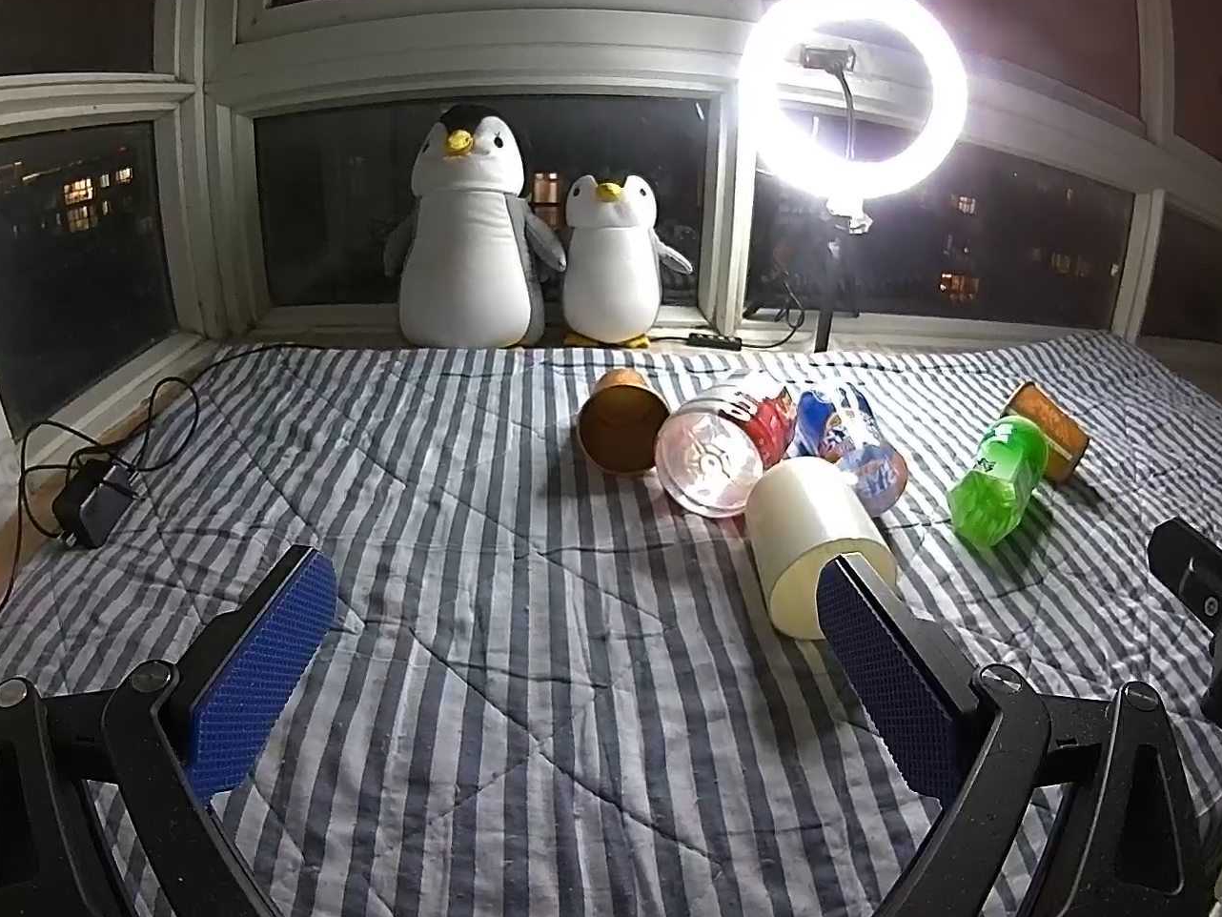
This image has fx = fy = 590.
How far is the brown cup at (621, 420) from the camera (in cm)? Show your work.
Physical size ~ 7.9 cm
Opposite edges: (606, 471), (637, 371)
Apparent size = sqrt((637 - 606)**2 + (471 - 371)**2) = 105 px
Distance from the camera = focal length * physical size / apparent size = 590 * 7.9 / 105 = 44.4 cm
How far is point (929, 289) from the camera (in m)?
0.811
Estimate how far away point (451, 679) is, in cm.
26.8
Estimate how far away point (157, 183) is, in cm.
62.8
